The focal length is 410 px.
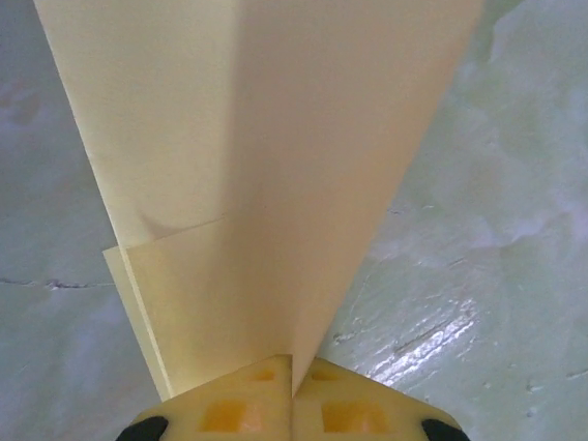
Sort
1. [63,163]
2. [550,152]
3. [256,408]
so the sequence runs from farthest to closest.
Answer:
[550,152], [63,163], [256,408]

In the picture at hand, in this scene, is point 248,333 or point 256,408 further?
point 248,333

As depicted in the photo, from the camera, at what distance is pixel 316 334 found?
0.098 metres

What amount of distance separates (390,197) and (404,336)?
35 mm

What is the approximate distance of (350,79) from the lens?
0.101 meters

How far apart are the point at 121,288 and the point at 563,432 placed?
12.0 centimetres

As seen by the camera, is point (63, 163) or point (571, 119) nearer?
point (63, 163)

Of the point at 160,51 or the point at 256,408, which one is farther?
the point at 160,51

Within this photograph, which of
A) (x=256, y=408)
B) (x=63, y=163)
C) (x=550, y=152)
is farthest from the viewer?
(x=550, y=152)

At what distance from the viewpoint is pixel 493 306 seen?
107 millimetres

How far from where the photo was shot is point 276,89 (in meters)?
0.096

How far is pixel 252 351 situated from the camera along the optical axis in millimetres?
94

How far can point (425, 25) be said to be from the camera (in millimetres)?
106

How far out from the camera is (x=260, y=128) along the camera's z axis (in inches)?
3.73

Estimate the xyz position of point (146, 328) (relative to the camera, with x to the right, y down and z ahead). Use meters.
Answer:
(-0.034, 0.025, 0.092)

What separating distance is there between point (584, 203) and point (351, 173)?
0.067 meters

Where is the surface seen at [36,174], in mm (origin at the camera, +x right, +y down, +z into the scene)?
(-58, -10, 90)

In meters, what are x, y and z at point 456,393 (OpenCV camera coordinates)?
(0.042, 0.045, 0.104)

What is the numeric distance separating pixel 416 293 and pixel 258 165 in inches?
2.01

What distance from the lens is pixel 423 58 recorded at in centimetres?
10.5

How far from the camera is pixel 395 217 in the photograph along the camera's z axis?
0.338ft

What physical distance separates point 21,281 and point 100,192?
2.6 cm

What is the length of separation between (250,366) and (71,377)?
4.2 cm
